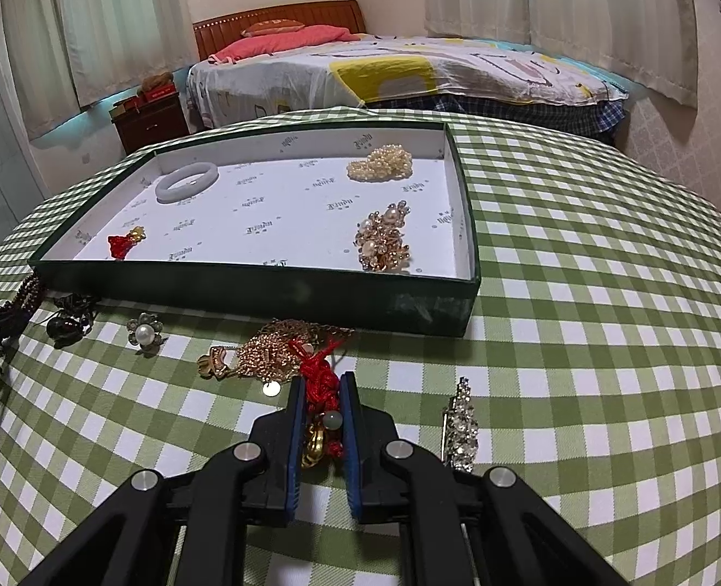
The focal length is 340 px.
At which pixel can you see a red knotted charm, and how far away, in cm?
[317,377], 12.2 cm

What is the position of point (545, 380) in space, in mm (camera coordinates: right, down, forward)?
(81, 37, 126)

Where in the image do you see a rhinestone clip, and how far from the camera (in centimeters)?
[462,434], 10.7 centimeters

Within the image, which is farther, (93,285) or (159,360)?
(93,285)

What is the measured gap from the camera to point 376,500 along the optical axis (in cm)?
6.0

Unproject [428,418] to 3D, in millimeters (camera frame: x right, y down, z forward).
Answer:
(27, 47, 120)

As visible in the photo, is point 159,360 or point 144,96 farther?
point 144,96

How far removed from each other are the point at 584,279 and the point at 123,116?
2269 millimetres

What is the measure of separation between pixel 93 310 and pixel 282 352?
0.492 feet

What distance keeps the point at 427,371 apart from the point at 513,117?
840 mm

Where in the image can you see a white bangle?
(186, 181)

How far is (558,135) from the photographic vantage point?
1.405ft

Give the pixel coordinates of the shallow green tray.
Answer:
(276, 289)

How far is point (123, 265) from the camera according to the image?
0.15 metres

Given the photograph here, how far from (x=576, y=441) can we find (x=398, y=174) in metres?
0.22

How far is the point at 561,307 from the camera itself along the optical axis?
6.07 inches

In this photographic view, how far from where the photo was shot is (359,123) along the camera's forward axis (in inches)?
10.91

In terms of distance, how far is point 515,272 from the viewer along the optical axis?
175 millimetres

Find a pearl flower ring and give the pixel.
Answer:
(146, 334)

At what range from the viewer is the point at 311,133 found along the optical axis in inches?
11.39

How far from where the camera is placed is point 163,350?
14.9 cm

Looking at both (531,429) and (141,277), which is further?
(141,277)
